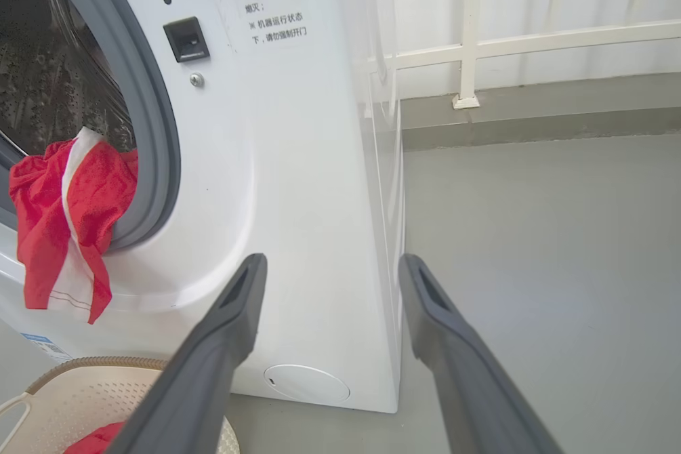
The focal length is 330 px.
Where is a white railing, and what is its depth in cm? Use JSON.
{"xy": [468, 41], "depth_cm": 77.9}
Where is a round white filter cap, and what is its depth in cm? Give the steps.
Location: (307, 383)
Edges: (263, 378), (350, 390)
Span in the image = √((350 - 263)² + (390 - 378)²) = 88 px
Physical span ≈ 10.4 cm
Depth = focal length · physical span / span in the image = 330 · 10.4 / 88 = 39.0 cm
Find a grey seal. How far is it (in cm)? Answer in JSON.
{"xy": [150, 136], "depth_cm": 22.8}
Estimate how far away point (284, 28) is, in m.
0.15
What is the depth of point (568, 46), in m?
0.75
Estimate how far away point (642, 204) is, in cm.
59.0
